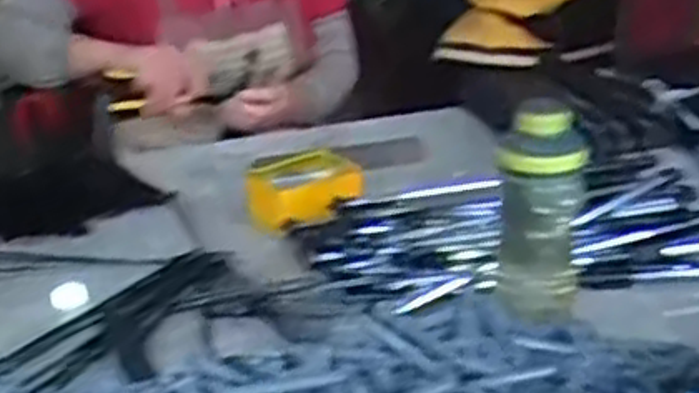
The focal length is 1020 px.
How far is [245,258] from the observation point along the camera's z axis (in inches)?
38.75

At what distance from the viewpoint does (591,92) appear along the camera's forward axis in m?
1.344

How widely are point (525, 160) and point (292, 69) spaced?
70.1 cm

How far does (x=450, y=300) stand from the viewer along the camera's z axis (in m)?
0.847

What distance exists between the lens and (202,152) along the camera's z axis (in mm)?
1255

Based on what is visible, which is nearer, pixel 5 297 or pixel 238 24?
pixel 5 297

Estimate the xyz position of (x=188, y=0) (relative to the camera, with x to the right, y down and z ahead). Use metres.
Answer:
(-0.229, -0.278, 1.455)

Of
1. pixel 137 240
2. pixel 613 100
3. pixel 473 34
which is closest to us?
pixel 137 240

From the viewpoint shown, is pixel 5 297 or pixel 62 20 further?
pixel 62 20

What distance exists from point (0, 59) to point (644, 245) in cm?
90.6

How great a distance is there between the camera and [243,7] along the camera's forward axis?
150.3 cm

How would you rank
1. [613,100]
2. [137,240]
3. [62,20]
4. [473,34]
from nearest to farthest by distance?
[137,240] < [613,100] < [62,20] < [473,34]

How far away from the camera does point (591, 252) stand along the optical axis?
949 mm

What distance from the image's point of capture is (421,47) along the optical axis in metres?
2.371

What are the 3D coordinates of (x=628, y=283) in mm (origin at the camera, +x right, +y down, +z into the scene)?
(251, 79, 935)

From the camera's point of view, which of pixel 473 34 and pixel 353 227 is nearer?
pixel 353 227

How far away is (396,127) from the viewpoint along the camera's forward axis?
1506 millimetres

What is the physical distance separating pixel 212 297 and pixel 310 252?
11.0cm

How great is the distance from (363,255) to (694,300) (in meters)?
0.302

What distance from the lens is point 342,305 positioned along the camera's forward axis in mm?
882

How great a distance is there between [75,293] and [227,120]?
1.809ft

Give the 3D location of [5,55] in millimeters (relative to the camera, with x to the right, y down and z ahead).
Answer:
(-475, -195, 1397)

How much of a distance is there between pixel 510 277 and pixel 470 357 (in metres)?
0.117
